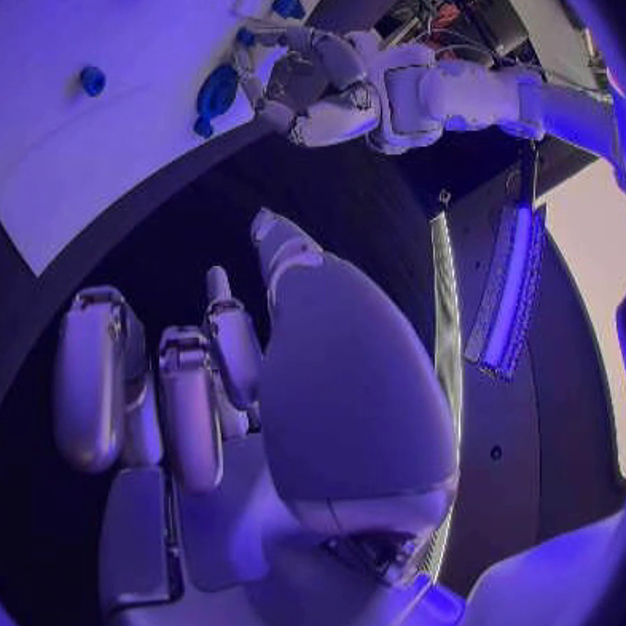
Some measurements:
Depth to point 144,246, please. Tell me briefly.
Roughly 24.7 cm.

Point 150,206 is how far from the camera? Answer in a sentence.
It's roughly 24.5 cm from the lens.

Is point 166,215 less than 10 cm away from where the picture was taken? Yes or no?
No.

From where this photo was taken, how far away is point 109,273? Tell me briefly.
Around 20.3 cm.

Point 147,254 closer than 10 cm to the lens? Yes or no?
No.

Report the point-to-point distance between point 166,215 and point 147,254. Answer in a sentence.
I'd say 6.2 cm.

i need the depth for point 188,190
Tell me briefly.
Looks like 30.6 cm.

How far is point 163,223 from me, looking through this camera? Answer in a sentence.
It's about 27.1 cm away.

